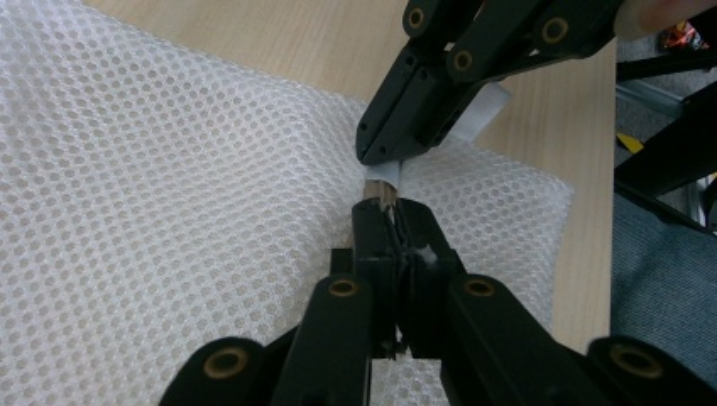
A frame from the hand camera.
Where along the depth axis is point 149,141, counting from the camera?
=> About 12.9 centimetres
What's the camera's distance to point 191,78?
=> About 13.7 centimetres
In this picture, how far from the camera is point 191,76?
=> About 13.7 centimetres
